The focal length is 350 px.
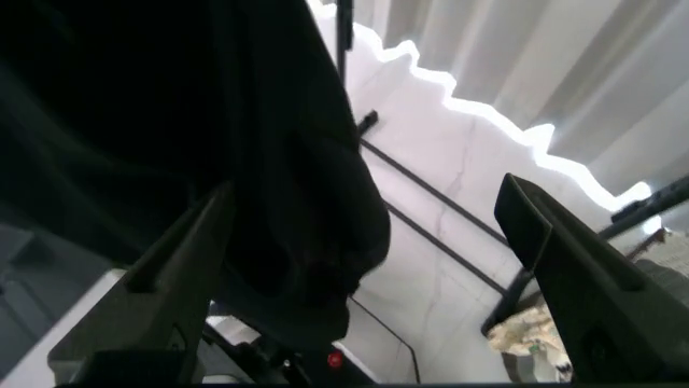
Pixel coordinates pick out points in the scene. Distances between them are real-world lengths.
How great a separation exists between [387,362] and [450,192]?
550 mm

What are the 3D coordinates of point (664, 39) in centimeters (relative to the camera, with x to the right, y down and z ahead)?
(68.0, -32.8, 71.8)

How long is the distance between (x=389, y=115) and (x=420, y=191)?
0.307 metres

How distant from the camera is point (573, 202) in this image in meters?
1.079

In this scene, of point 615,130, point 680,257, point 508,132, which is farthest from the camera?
point 508,132

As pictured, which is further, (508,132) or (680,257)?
(508,132)

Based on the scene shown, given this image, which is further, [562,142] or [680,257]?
[562,142]

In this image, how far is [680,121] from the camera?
0.786 metres

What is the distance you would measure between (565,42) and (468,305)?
0.740 meters

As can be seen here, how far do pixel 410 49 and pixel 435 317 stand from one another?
93.8 centimetres

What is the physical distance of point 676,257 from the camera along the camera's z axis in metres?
0.682

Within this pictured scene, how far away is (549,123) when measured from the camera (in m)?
1.047

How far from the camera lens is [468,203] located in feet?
3.638

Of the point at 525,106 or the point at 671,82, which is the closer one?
the point at 671,82

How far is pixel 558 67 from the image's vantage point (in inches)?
36.13

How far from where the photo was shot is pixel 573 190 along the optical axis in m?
1.088

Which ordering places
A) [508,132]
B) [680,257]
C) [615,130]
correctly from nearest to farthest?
[680,257] < [615,130] < [508,132]

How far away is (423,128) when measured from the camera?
121.2 centimetres

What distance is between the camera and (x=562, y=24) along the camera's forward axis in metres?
0.843

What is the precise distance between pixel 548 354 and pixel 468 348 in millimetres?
406

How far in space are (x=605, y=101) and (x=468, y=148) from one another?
395 millimetres

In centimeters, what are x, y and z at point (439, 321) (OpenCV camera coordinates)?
(27.4, 35.6, 96.9)

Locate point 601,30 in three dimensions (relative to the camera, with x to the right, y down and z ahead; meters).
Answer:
(0.602, -0.381, 0.791)
